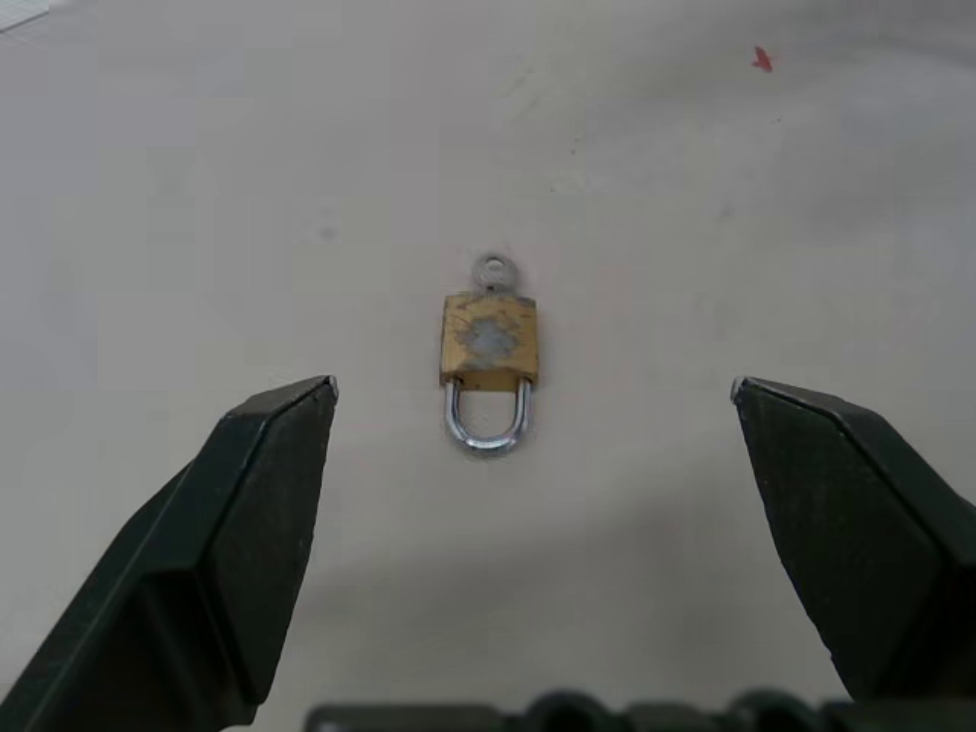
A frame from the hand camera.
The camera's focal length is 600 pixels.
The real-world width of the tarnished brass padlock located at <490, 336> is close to 0.9 inches.
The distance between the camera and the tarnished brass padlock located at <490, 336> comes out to 5.7 inches.
